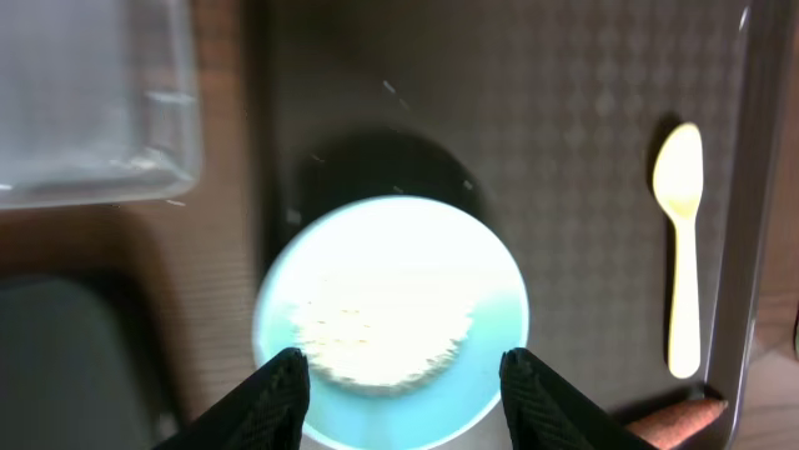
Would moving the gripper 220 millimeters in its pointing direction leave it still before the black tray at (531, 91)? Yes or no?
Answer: No.
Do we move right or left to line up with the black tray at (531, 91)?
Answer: right
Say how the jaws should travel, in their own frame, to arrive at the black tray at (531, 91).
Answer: 72 millimeters to the right, 40 millimeters up, 162 millimeters forward.
